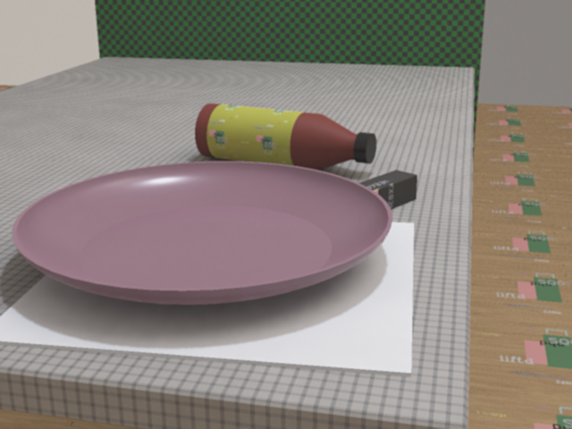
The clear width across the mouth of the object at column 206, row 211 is 263 mm.
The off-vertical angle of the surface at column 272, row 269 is 90°.
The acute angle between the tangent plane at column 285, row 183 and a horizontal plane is 35°.
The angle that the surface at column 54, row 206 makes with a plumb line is 44°.
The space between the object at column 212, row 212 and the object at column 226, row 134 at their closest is 78 mm.
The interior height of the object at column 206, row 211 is 27 mm.
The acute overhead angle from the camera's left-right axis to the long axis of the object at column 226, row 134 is 26°.
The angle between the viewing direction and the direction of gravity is 70°.
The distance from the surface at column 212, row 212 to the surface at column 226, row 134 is 165 mm.
